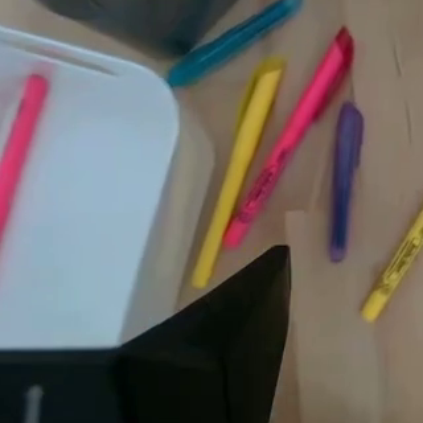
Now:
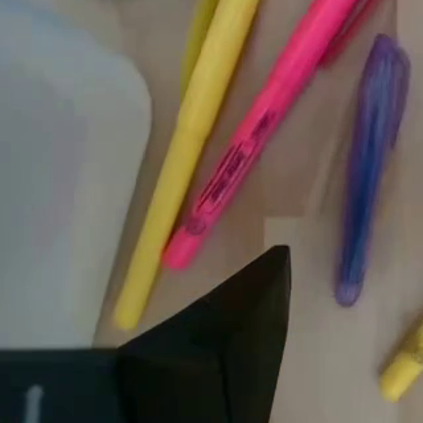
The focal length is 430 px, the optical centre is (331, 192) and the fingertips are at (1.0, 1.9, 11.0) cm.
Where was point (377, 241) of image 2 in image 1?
[354, 221]
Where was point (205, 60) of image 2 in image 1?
[247, 119]
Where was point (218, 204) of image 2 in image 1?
[257, 203]
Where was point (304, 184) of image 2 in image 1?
[308, 189]
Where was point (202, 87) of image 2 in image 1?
[246, 135]
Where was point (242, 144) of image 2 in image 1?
[271, 167]
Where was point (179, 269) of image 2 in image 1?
[234, 245]
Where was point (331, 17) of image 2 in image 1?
[317, 96]
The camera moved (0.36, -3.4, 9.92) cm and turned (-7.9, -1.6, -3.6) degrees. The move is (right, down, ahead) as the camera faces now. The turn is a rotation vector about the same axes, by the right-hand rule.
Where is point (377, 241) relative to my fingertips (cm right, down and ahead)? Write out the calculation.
Same point in image 1: (354, 221)
Lens distortion: small
With the camera's turn undone = (354, 221) rotated by (7.9, 1.6, 3.6) degrees = (366, 163)
Shift in y = 163 − 241 = -78 px
Pixels from centre = 163 − 192 = -29 px
Depth = (focal length × move down − pixels from centre × move ahead) / shift = (430 × (-3.4) − (-29) × 9.92) / (-78) = (-1462 − (-287.68)) / (-78) = -1174.32 / (-78) = 15.1 cm
Right of the camera = (x − centre x) × depth / focal length = (377 − 331) × 15.1 / 430 = 1.6 cm
Down from the camera = (y − centre y) × depth / focal length = (241 − 192) × 15.1 / 430 = 1.7 cm
Offset = (right, down, depth) − fingertips = (1.6, 1.7, 15.1) − (1.0, 1.9, 11.0) = (0.6, -0.2, 4.1) cm
Would the fingertips close on that exact spot? no
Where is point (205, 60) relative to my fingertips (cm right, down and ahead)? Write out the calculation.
Same point in image 1: (247, 119)
Lens distortion: small
With the camera's turn undone = (247, 119) rotated by (7.9, 1.6, 3.6) degrees = (264, 52)
Shift in x = 264 − 205 = 59 px
Pixels from centre = 264 − 331 = -67 px
Depth = (focal length × move right − pixels from centre × move ahead) / shift = (430 × 0.36 − (-67) × 9.92) / 59 = (154.8 − (-664.64)) / 59 = 819.44 / 59 = 13.9 cm
Right of the camera = (x − centre x) × depth / focal length = (205 − 331) × 13.9 / 430 = -4.1 cm
Down from the camera = (y − centre y) × depth / focal length = (60 − 192) × 13.9 / 430 = -4.3 cm
Offset = (right, down, depth) − fingertips = (-4.1, -4.3, 13.9) − (1.0, 1.9, 11.0) = (-5.1, -6.2, 2.9) cm
Would the fingertips close on that exact spot? no
